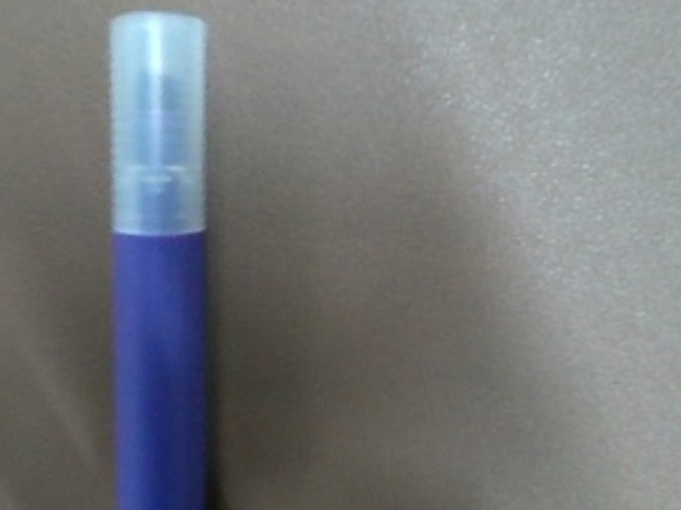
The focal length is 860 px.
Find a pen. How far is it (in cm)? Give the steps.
Pixel: (156, 47)
Edge pixels: (115, 397), (204, 396)
Span in the image = sqrt((204 - 115)**2 + (397 - 396)**2) = 89 px
Physical span ~ 1.5 cm
Depth = focal length * physical span / span in the image = 860 * 1.5 / 89 = 14.5 cm
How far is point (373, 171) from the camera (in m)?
0.143
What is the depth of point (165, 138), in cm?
14.0
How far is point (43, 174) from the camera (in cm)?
15.3
